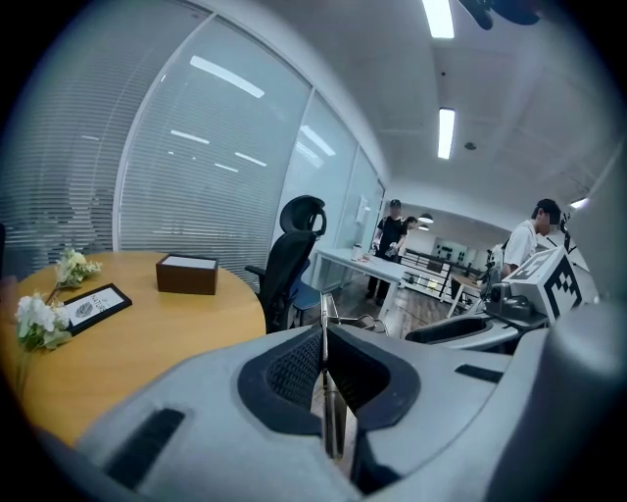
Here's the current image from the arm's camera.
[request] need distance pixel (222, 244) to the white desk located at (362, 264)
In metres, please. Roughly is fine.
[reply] 1.3 meters
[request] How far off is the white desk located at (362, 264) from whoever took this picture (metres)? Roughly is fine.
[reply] About 1.5 meters.
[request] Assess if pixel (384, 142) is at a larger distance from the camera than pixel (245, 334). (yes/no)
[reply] Yes
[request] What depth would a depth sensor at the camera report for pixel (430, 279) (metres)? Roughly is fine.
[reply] I'd estimate 3.1 meters.
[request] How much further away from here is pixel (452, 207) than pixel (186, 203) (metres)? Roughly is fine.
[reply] Just about 1.9 meters.
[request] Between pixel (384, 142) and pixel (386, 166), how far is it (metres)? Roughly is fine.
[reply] About 0.5 meters apart.
